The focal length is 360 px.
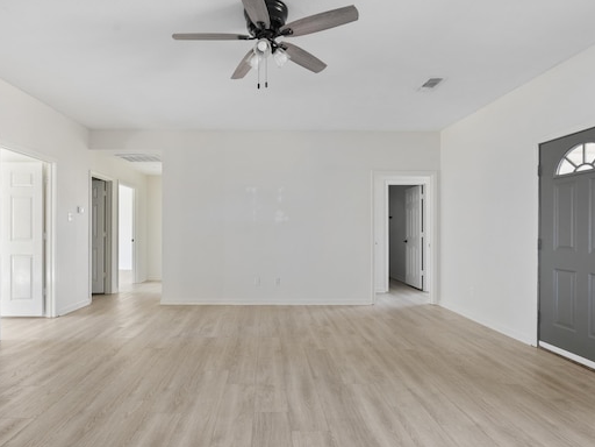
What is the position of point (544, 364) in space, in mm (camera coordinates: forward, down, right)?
(3349, 1270, 2200)

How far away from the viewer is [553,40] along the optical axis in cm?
319

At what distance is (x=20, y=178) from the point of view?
4588 millimetres

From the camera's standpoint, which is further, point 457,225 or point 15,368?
point 457,225

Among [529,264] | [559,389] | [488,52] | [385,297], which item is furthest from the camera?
[385,297]

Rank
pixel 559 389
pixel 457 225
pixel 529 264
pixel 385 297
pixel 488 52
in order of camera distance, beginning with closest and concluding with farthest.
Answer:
pixel 559 389, pixel 488 52, pixel 529 264, pixel 457 225, pixel 385 297

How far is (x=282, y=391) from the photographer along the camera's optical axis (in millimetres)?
2628

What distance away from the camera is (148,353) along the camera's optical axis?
3.37 meters

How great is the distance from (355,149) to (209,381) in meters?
4.31

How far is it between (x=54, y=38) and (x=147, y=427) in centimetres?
310

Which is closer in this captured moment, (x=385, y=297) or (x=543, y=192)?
(x=543, y=192)

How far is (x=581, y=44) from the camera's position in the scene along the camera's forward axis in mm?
3286

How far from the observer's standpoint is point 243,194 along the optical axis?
18.9 feet

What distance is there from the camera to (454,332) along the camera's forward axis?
438cm

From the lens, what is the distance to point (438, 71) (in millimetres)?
3738

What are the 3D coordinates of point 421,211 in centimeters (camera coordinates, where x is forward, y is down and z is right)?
(742, -24, 246)

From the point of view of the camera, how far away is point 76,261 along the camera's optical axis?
5.16 m

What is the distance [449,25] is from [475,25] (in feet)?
0.68

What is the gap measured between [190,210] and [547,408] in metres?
4.89

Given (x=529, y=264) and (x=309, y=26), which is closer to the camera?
(x=309, y=26)

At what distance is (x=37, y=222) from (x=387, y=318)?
4.94 metres

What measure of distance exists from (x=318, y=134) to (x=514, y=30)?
3.18 m

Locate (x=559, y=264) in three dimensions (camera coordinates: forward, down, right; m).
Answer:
(3.65, 0.40, 2.52)
